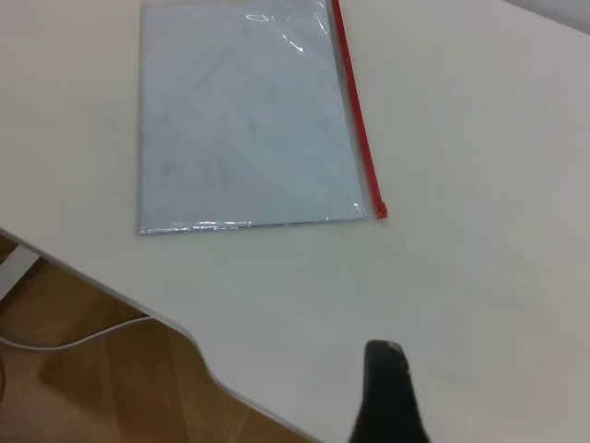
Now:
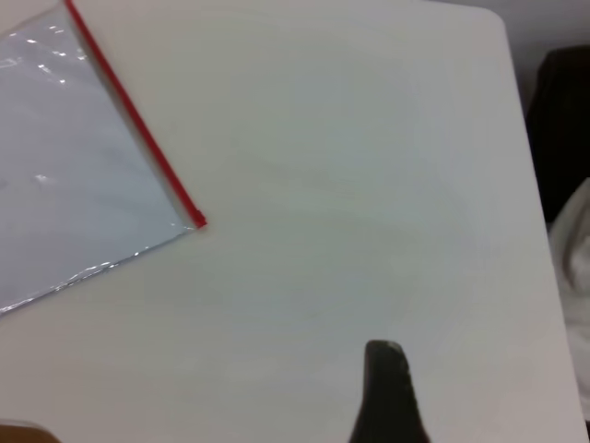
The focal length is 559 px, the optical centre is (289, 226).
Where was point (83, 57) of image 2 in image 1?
[327, 31]
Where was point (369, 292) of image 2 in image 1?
[527, 341]
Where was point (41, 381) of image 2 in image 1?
[203, 299]
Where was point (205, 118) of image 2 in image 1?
[417, 119]
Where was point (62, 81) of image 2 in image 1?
[300, 49]
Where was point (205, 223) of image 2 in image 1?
[385, 216]
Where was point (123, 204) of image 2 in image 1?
[318, 173]
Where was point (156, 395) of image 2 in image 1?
[293, 352]
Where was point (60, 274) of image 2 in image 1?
[247, 215]
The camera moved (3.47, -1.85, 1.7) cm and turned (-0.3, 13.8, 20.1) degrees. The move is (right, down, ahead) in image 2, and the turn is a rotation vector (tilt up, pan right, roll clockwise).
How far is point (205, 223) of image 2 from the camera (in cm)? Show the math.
Match in image 1: (385, 216)
Lens distortion: small
Corrected for the turn = (385, 216) rotated by (0.3, -13.8, -20.1) degrees = (242, 205)
Parallax in x = 242 − 205 = 37 px
Pixels from centre = 242 − 289 = -47 px
Depth = (focal length × move right − pixels from centre × move ahead) / parallax = (559 × 3.47 − (-47) × 1.7) / 37 = (1939.73 − (-79.9)) / 37 = 2019.63 / 37 = 54.6 cm
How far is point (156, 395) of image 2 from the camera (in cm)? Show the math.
Match in image 1: (293, 352)
Lens distortion: small
Corrected for the turn = (293, 352) rotated by (0.3, -13.8, -20.1) degrees = (203, 366)
Parallax in x = 203 − 156 = 47 px
Pixels from centre = 203 − 289 = -86 px
Depth = (focal length × move right − pixels from centre × move ahead) / parallax = (559 × 3.47 − (-86) × 1.7) / 47 = (1939.73 − (-146.2)) / 47 = 2085.93 / 47 = 44.4 cm
